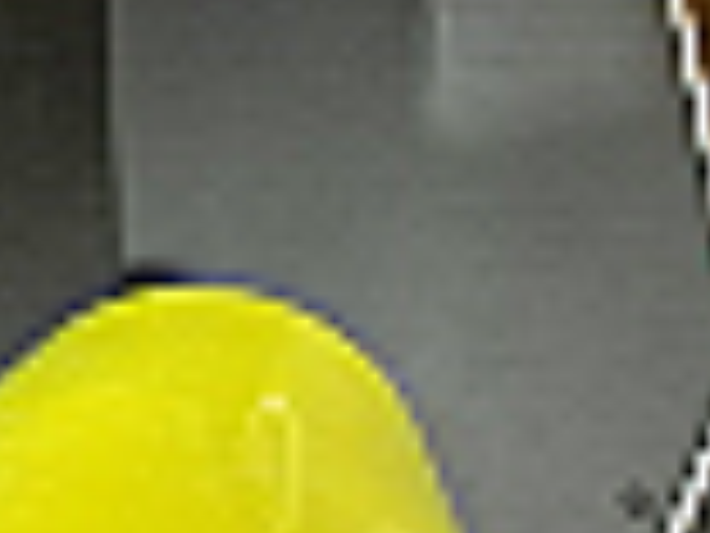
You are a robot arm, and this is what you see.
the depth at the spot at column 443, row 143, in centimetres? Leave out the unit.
46.6

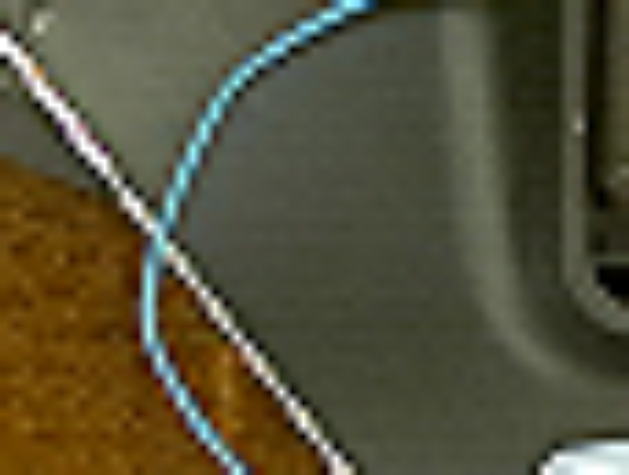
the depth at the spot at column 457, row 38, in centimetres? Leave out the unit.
36.2

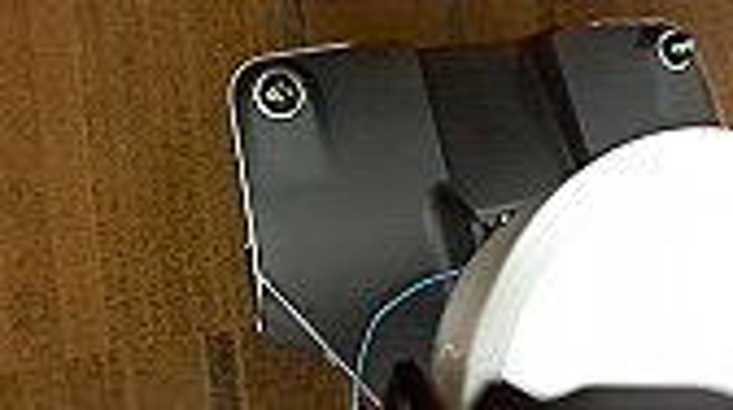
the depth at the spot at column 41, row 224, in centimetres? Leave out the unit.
64.0

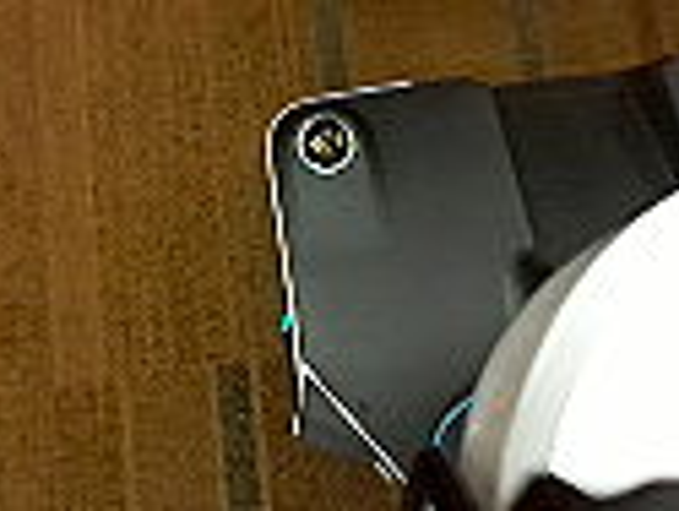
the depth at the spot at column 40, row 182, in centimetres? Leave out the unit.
72.9

